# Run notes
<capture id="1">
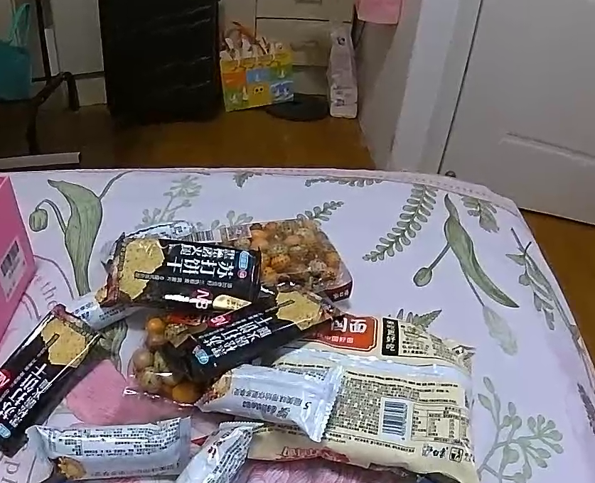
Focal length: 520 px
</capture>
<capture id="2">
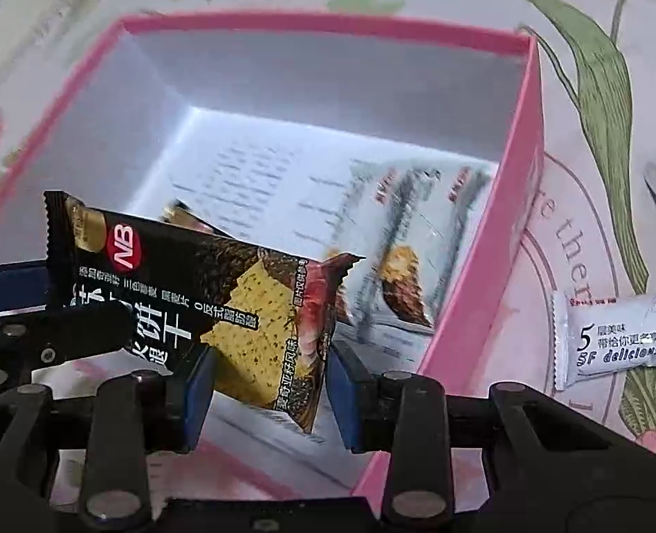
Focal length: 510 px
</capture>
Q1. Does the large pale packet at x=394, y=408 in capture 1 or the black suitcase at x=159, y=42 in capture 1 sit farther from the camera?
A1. It would be the black suitcase.

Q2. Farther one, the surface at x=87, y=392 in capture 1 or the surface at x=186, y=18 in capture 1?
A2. The surface at x=186, y=18 in capture 1 lies farther out.

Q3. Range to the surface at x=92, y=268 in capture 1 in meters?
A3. It's roughly 0.482 m from the lens.

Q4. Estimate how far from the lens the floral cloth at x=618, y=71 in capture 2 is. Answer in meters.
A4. Looks like 0.286 m.

